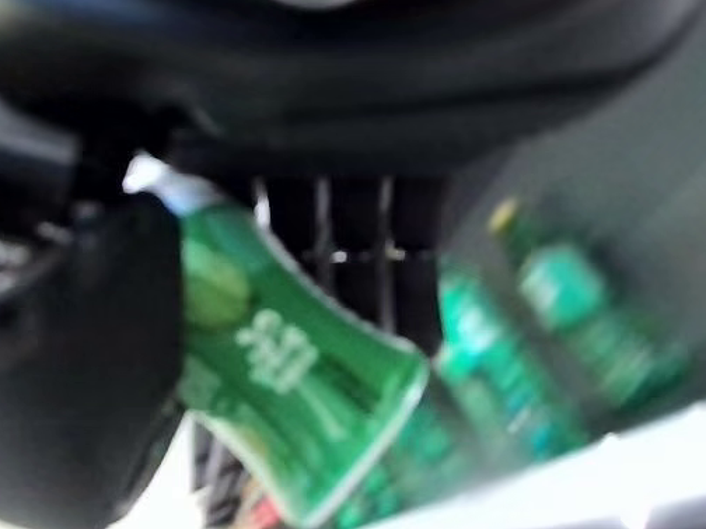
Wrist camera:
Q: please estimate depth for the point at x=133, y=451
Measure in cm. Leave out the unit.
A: 7.1
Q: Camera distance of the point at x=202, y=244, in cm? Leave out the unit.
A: 8.2
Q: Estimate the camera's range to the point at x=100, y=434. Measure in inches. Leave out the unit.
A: 2.6
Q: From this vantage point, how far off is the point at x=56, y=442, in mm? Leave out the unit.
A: 61
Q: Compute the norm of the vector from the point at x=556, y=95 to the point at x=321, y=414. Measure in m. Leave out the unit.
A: 0.068
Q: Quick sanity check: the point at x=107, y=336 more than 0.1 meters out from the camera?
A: no
